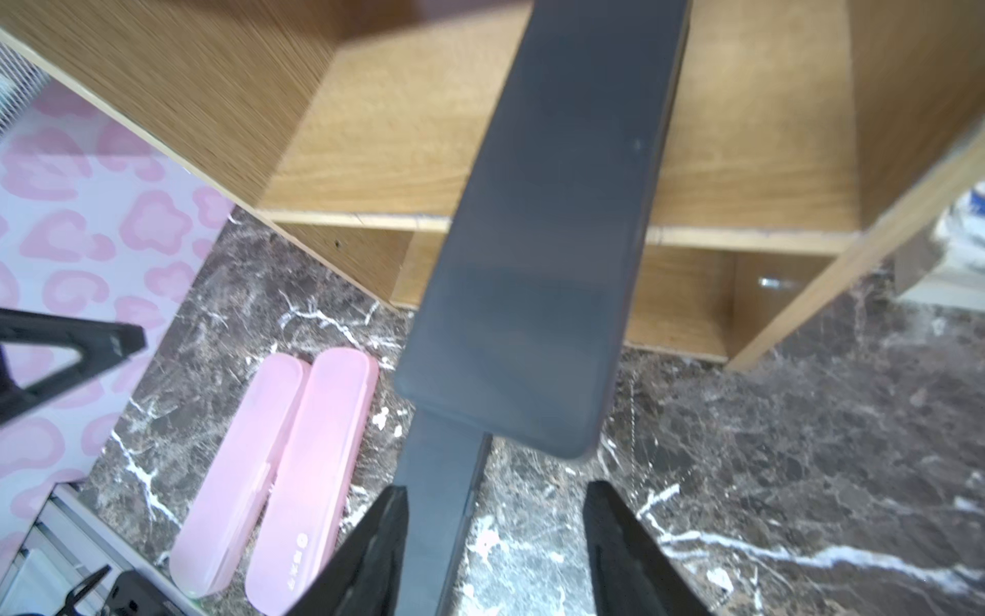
what's the in-plane offset to the pink case at (299, 527) from the tool tip's line
Use centimetres. Round it. Return JSON. Count right and up as positive. -> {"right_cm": -17, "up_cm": -21}
Would moving the gripper 30 centimeters in its pointing direction leave it still before the pink case at (299, 527)? Return JSON. -> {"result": false}
